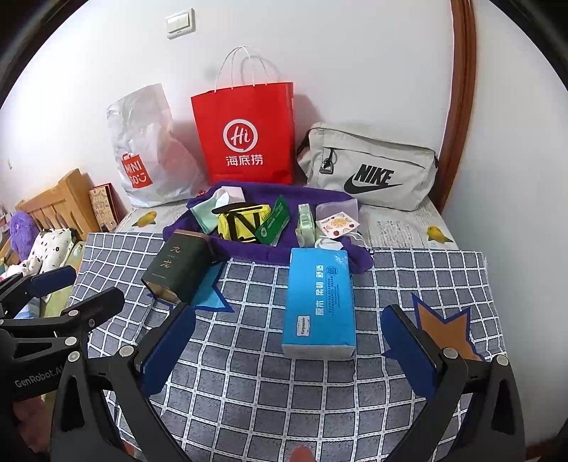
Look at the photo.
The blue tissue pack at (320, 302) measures 87 mm across.
